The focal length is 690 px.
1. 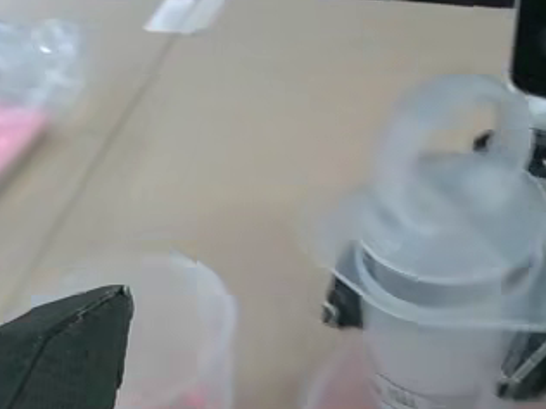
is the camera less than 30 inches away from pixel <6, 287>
yes
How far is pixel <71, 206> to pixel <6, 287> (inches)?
2.9
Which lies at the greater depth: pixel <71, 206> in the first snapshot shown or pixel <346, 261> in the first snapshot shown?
pixel <71, 206> in the first snapshot shown
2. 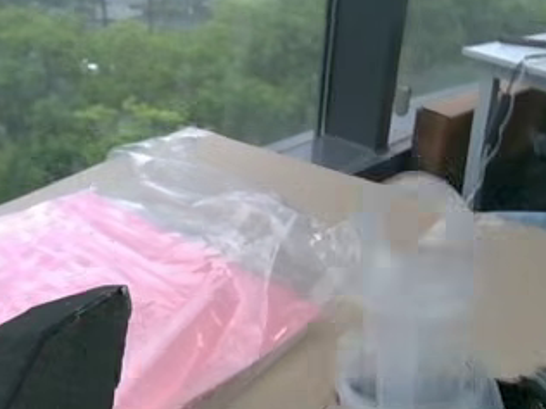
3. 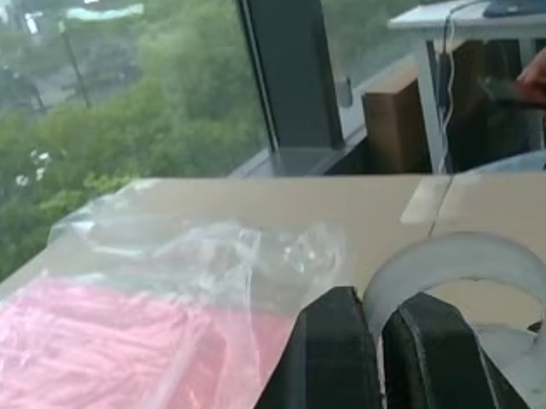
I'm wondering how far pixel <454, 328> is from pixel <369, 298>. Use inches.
0.6
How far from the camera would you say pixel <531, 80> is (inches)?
36.4
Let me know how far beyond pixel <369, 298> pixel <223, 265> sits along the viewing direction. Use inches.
16.4
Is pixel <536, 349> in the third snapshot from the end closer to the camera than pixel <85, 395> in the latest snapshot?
yes
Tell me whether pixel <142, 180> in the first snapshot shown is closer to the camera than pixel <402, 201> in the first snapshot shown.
no
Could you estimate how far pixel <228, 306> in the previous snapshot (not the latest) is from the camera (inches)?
18.2
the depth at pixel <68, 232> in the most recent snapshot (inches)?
25.4
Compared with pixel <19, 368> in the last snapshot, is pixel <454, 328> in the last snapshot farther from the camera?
no
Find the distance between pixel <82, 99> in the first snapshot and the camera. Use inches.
21.2
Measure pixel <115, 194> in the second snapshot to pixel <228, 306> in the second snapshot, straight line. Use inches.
7.3
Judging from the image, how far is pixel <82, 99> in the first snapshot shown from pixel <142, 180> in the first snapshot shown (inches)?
5.0
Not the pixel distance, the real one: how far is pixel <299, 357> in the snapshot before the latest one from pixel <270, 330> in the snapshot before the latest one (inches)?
1.1
